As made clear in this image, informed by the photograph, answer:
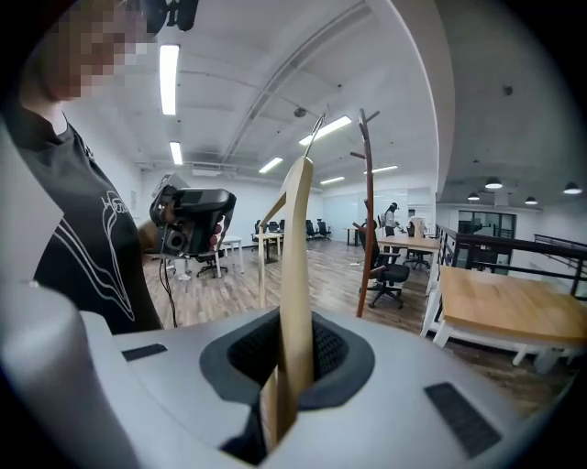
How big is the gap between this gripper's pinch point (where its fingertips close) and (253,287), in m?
2.307

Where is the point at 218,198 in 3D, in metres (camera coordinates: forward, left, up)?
(0.179, 0.105, 0.054)

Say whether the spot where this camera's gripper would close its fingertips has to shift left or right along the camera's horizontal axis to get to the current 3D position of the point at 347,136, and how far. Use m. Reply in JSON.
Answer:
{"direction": "right", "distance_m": 1.571}

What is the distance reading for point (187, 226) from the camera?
0.645 ft

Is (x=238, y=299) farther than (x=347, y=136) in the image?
No

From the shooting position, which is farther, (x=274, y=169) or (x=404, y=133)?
(x=274, y=169)

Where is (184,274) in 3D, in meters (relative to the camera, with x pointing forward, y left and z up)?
(2.364, 2.217, -0.783)

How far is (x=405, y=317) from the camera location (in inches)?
46.00

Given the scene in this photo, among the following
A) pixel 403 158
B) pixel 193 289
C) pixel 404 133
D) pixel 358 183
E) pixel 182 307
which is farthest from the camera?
pixel 358 183

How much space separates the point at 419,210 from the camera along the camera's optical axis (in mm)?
3955

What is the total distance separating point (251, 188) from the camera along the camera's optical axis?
16.913 ft

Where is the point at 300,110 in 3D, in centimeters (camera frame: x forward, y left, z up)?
(168.0, -11.1, 192.1)

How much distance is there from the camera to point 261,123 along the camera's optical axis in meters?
2.748

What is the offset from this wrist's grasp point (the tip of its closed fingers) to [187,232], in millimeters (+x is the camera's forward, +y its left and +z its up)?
(93, 169, 60)

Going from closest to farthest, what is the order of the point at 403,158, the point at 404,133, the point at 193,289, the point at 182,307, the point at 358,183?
1. the point at 182,307
2. the point at 193,289
3. the point at 404,133
4. the point at 403,158
5. the point at 358,183

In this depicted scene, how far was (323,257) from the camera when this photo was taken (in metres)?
3.841

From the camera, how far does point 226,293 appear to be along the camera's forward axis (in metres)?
1.924

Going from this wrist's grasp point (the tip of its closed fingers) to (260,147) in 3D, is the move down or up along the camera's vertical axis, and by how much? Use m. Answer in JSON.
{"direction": "up", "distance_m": 2.867}

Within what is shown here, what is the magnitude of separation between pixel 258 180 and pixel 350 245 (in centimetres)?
463.0

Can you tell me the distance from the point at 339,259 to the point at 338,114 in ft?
11.612

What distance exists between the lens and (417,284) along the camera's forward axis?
1810mm

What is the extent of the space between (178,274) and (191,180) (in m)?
3.190

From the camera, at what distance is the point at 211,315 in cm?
139.1

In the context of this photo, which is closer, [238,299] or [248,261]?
[238,299]

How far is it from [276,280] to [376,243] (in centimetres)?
177.2

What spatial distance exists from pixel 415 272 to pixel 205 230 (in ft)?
11.364

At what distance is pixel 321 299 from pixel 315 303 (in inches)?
5.10
